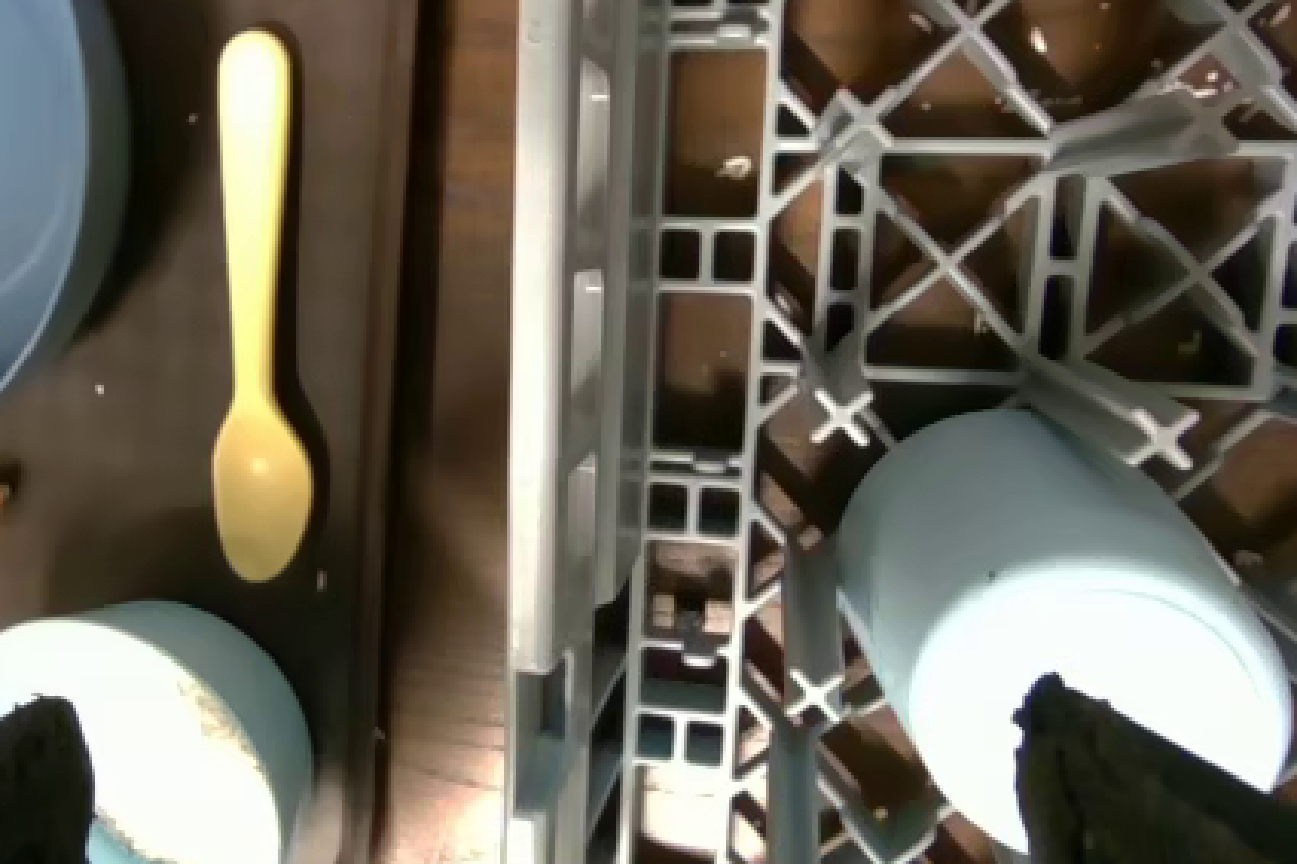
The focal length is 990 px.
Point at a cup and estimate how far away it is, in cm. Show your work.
Location: (1026, 569)
Edge pixels: (899, 712), (1210, 549)
Size in pixels = √((1210 − 899)² + (712 − 549)²) = 351 px
Actual size ≈ 5.9 cm
Distance from the camera = focal length × actual size ÷ size in pixels = 990 × 5.9 ÷ 351 = 16.6 cm
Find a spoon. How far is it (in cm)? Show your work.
Location: (260, 468)
Edge pixels: (239, 38), (267, 578)
Size in pixels = √((267 − 239)² + (578 − 38)²) = 541 px
Actual size ≈ 15.9 cm
Distance from the camera = focal length × actual size ÷ size in pixels = 990 × 15.9 ÷ 541 = 29.1 cm
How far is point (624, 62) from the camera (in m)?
0.20
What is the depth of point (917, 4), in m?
0.24
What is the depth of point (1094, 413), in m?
0.19
